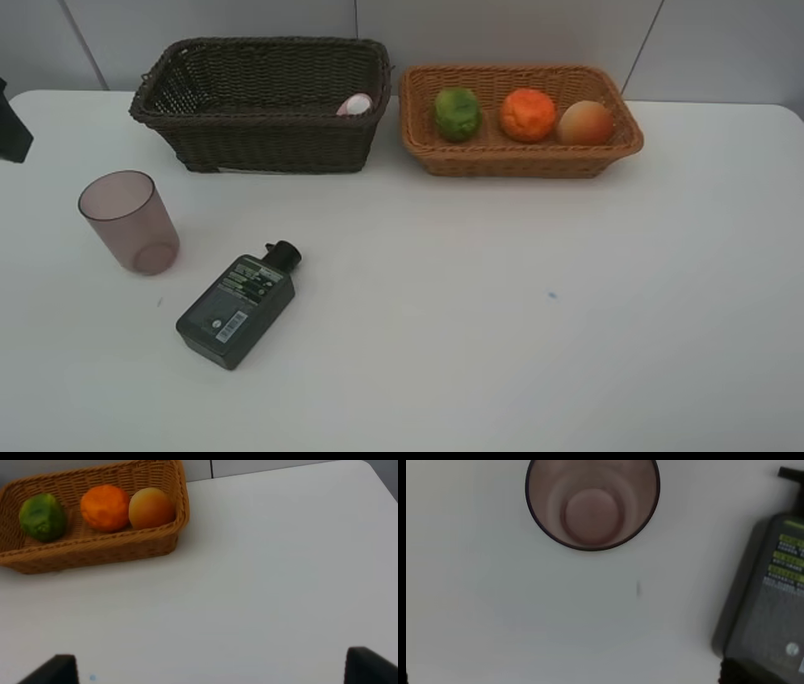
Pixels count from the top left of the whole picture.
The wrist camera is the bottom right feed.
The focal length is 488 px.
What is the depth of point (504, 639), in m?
0.352
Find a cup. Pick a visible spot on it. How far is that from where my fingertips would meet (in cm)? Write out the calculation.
Where the fingertips would meet: at (563, 677), depth ≈ 12.4 cm
Cup: at (593, 484), depth ≈ 35.2 cm
Forward = object depth - fingertip depth = 35.2 - 12.4 = 22.8 cm
Right of the fingertips ≈ 2.8 cm
Down from the fingertips ≈ -8.2 cm
Distance = sqrt(forward^2 + right^2 + down^2) = sqrt(22.8^2 + 2.8^2 + (-8.2)^2) = 24.4 cm
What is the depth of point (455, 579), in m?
0.356
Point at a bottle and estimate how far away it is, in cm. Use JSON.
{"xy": [772, 594], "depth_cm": 30.2}
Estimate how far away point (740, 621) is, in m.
0.305
